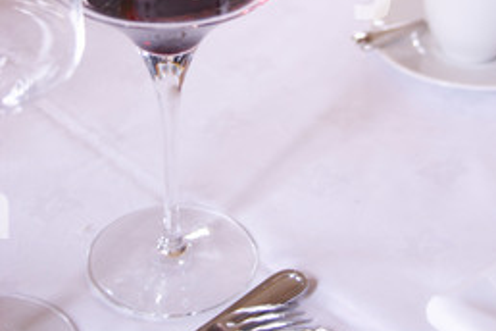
camera depth of the glass stem located at (170, 120) ... 77 cm
camera depth of the spot at pixel (39, 266) ... 77 cm
camera depth of the spot at pixel (227, 178) ... 83 cm
camera depth of the spot at pixel (72, 193) ... 81 cm
camera depth of the spot at pixel (47, 52) ... 71 cm
estimated 3D distance, the glass stem located at (170, 120) to the spot at pixel (227, 178) ... 7 cm
